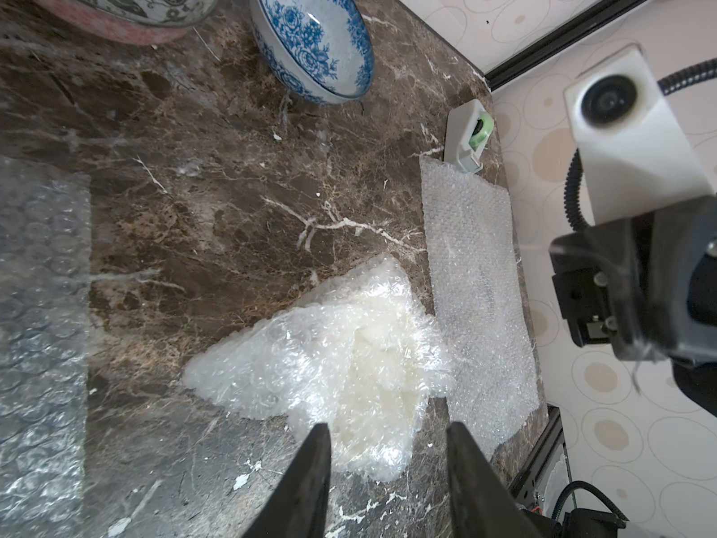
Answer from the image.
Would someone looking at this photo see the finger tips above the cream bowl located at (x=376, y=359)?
no
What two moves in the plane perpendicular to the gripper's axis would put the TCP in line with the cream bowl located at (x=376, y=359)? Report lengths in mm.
left: 7 / down: 73
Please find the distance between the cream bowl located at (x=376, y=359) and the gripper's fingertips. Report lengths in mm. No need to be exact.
135
